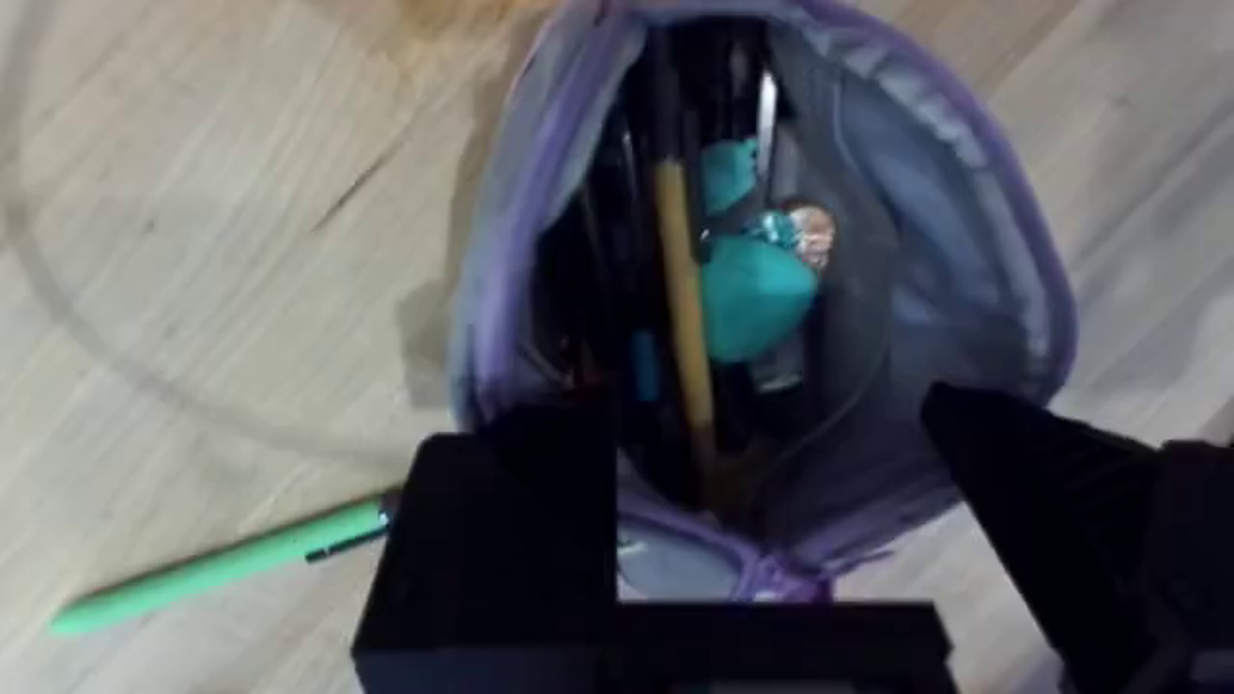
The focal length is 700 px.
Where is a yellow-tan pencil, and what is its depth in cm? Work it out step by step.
Position in the image: (681, 307)
Opposite edges: (668, 159), (703, 459)
Size in the image = √((703 − 668)² + (459 − 159)²) = 302 px
Physical size ≈ 9.6 cm
Depth = focal length × physical size / size in the image = 700 × 9.6 / 302 = 22.3 cm
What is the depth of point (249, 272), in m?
0.220
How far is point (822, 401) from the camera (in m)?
0.231
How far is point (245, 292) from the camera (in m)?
0.222
